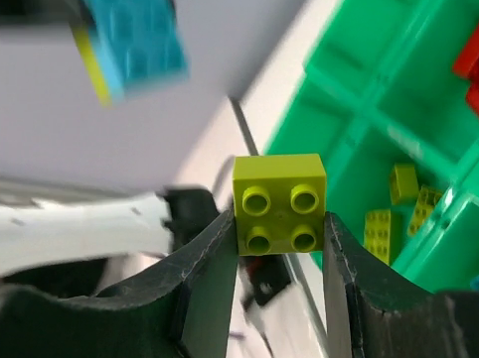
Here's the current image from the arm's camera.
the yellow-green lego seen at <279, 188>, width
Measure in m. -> about 0.031 metres
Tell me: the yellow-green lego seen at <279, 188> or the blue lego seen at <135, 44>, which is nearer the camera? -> the yellow-green lego
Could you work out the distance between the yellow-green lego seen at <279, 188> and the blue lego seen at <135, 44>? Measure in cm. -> about 8.8 centimetres
